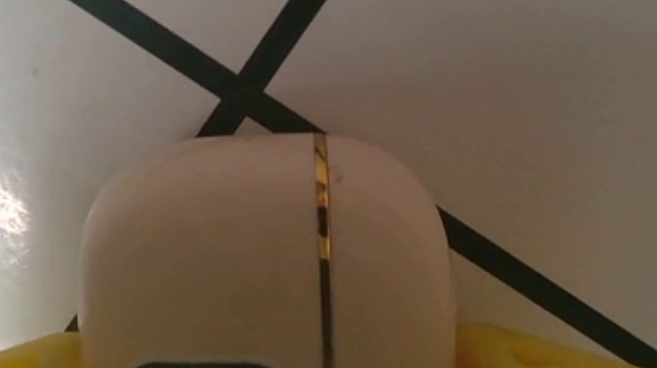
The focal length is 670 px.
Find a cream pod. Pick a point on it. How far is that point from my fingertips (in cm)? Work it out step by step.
Where the fingertips would meet: at (267, 362), depth ~ 9.3 cm
Cream pod: at (271, 316), depth ~ 7.1 cm
Ahead = object depth - fingertip depth = 7.1 - 9.3 = -2.2 cm
Right of the fingertips ~ 0.0 cm
Down from the fingertips ~ -1.3 cm
Straight-line distance = sqrt(ahead**2 + right**2 + down**2) = sqrt((-2.2)**2 + 0.0**2 + (-1.3)**2) = 2.6 cm
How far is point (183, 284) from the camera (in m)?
0.072
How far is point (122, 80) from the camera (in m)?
0.087
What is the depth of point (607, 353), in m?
0.096
